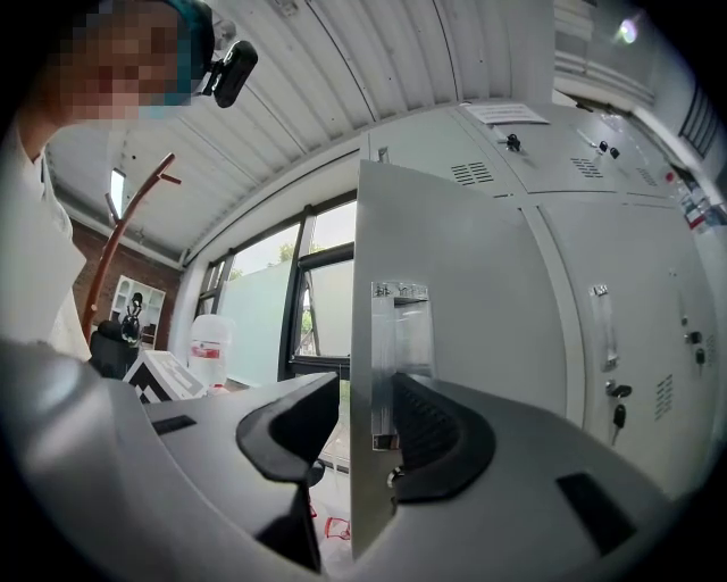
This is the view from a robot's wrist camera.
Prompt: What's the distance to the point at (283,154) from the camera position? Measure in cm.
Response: 135.1 cm.

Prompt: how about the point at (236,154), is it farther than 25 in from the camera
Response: Yes.

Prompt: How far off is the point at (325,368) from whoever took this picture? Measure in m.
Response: 1.026 m.

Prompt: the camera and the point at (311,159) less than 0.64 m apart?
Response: No.

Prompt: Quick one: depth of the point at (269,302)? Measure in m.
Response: 1.548 m.

